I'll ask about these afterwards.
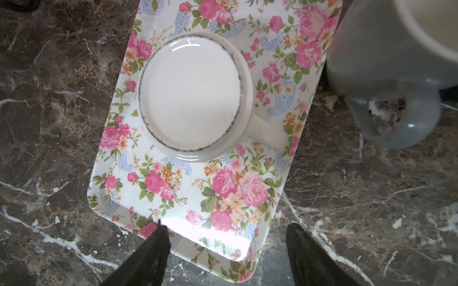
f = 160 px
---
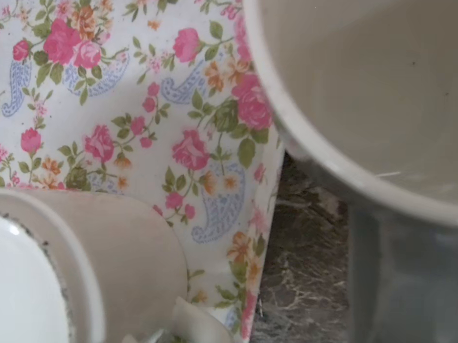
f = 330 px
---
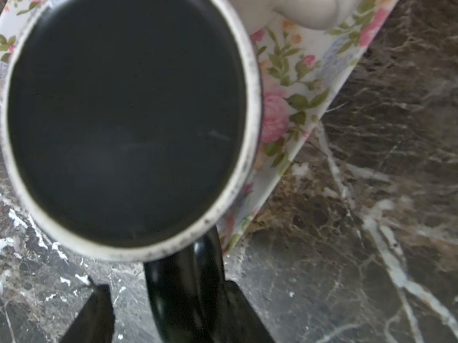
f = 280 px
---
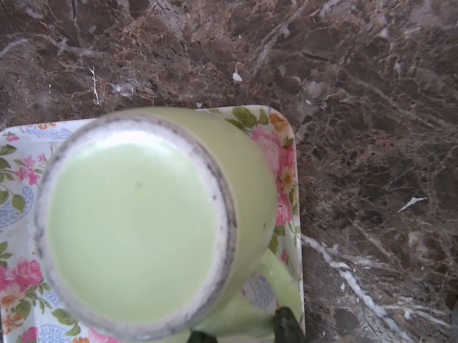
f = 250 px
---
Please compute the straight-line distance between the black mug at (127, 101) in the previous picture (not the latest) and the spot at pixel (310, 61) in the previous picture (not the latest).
12.0 centimetres.

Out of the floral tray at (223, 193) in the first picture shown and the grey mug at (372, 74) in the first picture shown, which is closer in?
The grey mug.

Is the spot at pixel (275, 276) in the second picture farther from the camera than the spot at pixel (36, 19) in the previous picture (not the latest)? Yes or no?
Yes.

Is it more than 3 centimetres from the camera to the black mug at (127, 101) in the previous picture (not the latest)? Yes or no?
Yes.

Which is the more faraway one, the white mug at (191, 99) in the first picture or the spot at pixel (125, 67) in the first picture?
The spot at pixel (125, 67) in the first picture.

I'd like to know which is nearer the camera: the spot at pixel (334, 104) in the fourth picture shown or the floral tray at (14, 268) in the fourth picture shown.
The spot at pixel (334, 104) in the fourth picture shown.

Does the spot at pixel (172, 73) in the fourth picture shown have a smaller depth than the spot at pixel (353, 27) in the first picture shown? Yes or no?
No.

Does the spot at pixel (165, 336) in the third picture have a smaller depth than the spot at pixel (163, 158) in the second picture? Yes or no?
Yes.

